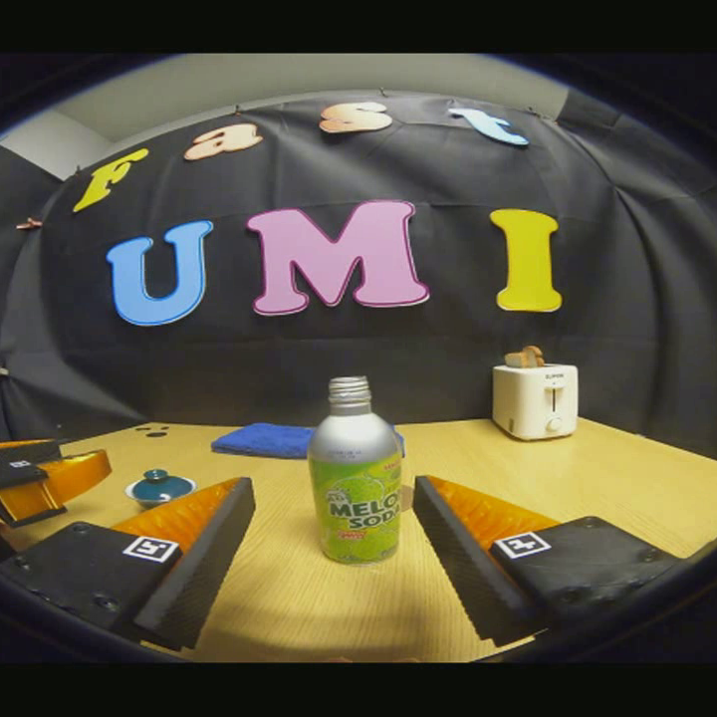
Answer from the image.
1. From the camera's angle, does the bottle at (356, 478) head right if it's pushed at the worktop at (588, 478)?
yes
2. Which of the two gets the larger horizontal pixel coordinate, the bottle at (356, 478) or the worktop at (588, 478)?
the worktop
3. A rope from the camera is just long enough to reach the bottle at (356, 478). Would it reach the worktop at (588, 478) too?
no
